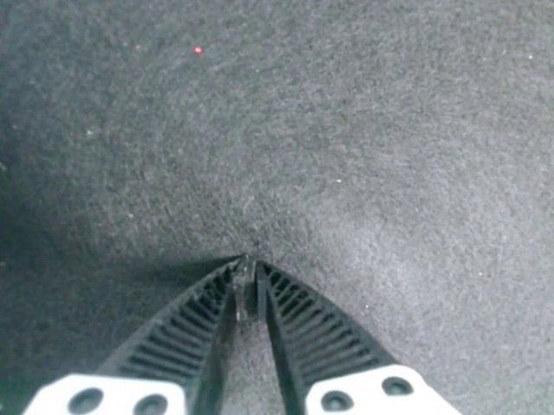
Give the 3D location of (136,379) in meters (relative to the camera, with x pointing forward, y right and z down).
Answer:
(0.082, -0.028, 0.037)

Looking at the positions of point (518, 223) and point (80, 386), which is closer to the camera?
point (80, 386)

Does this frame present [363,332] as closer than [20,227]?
Yes

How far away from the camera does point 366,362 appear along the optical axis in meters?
0.088

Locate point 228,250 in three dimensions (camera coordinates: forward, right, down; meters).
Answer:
(0.134, -0.015, 0.016)

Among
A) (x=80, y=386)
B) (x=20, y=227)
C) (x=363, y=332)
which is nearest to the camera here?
(x=80, y=386)

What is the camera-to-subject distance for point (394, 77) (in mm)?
133

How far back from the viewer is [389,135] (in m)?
0.137

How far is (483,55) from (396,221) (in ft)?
0.207

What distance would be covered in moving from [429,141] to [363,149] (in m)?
0.023

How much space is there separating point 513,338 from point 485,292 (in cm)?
2.2

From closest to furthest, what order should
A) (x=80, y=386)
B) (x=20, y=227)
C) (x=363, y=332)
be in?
(x=80, y=386)
(x=363, y=332)
(x=20, y=227)

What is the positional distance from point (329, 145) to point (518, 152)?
6.7 centimetres

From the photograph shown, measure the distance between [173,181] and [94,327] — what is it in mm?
51

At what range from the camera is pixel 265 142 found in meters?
0.134

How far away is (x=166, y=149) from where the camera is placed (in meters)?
0.128

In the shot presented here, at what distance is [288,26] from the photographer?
0.128 m

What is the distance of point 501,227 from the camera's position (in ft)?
0.462

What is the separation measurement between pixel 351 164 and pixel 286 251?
0.038 meters

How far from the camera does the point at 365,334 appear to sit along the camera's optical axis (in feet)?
0.314

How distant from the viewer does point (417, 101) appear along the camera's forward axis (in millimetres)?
135

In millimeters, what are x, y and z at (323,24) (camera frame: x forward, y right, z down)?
(129, 17, -58)

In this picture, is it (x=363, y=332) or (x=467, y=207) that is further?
(x=467, y=207)
